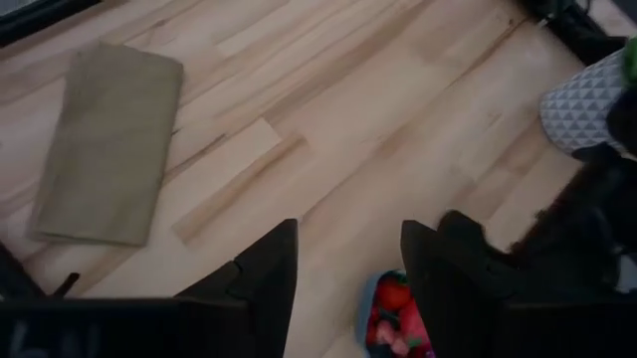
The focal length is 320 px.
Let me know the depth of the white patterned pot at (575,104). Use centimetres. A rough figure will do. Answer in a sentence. From where the picture was taken, the white patterned pot at (575,104) is about 47 cm away.
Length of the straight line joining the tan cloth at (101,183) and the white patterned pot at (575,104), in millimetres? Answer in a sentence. Measured point to point, the tan cloth at (101,183) and the white patterned pot at (575,104) are 642 mm apart.
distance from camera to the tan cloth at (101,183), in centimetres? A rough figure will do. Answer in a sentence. Relative to the camera, the tan cloth at (101,183) sits at a depth of 36 cm.
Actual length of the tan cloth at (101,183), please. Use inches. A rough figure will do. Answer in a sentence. At full length, the tan cloth at (101,183) measures close to 9 in.
